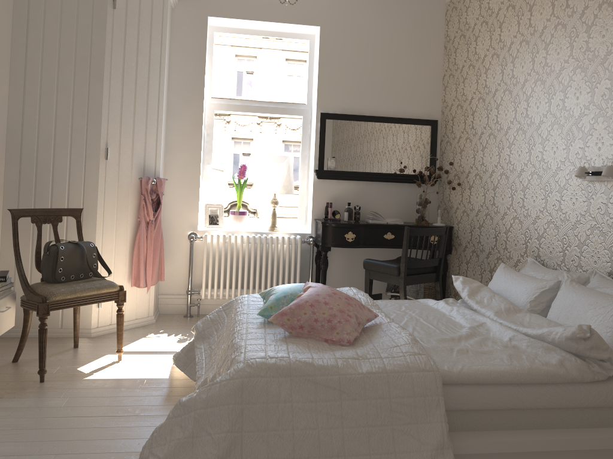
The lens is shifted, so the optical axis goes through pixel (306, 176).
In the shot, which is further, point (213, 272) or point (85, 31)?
point (213, 272)

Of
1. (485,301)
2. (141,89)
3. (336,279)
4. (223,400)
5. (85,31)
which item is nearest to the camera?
(223,400)

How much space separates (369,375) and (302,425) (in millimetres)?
272

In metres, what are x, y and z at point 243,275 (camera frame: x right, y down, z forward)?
(-0.52, 0.83, 4.43)

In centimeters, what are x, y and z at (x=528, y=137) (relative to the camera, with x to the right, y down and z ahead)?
(139, -24, 332)

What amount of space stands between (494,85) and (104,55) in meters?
2.75

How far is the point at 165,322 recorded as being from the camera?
4.07 m

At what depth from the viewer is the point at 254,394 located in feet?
5.62

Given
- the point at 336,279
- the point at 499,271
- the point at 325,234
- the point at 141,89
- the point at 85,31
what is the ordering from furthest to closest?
the point at 336,279
the point at 325,234
the point at 141,89
the point at 85,31
the point at 499,271

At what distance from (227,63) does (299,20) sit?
2.43ft

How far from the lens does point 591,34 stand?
277 cm

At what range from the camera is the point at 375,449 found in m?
1.68

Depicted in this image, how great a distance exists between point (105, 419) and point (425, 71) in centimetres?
364

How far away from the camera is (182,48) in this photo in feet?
14.3

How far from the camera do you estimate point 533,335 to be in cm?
217

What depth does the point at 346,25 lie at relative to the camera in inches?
180

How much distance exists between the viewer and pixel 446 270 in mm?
4343

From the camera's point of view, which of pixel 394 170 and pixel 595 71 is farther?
pixel 394 170

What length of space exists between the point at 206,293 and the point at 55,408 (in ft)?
5.94

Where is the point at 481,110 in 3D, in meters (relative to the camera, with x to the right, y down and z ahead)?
(1.31, -0.50, 3.95)

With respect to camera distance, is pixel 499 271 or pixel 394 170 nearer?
pixel 499 271

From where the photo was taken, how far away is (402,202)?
4641 mm

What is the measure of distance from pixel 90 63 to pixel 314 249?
2.28m
